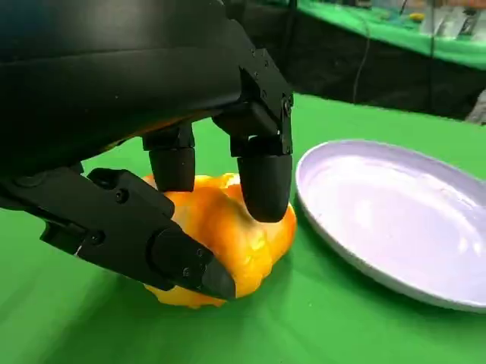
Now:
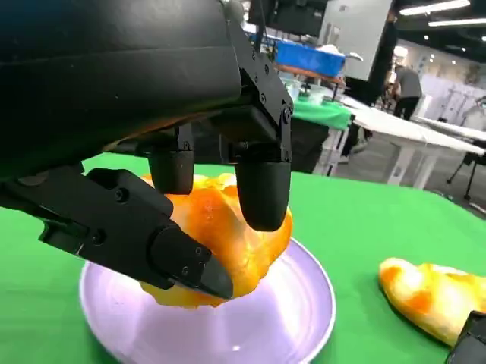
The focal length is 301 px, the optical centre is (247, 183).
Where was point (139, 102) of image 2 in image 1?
on the gripper
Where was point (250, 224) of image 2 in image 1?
moved
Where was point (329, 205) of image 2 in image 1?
out of view
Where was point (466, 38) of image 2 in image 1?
out of view
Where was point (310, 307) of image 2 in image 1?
out of view
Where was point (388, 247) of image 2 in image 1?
out of view
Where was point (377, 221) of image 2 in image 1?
out of view
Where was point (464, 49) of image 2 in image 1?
out of view
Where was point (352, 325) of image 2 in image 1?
out of view
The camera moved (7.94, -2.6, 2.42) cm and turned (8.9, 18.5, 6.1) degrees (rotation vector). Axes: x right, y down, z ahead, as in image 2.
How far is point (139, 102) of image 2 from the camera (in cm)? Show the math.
Same point in image 1: it moves with the camera, so can't triangulate
Estimated depth ~ 6.5 cm
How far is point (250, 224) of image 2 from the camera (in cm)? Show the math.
Same point in image 1: it moved, so can't triangulate
Estimated depth ~ 14.2 cm
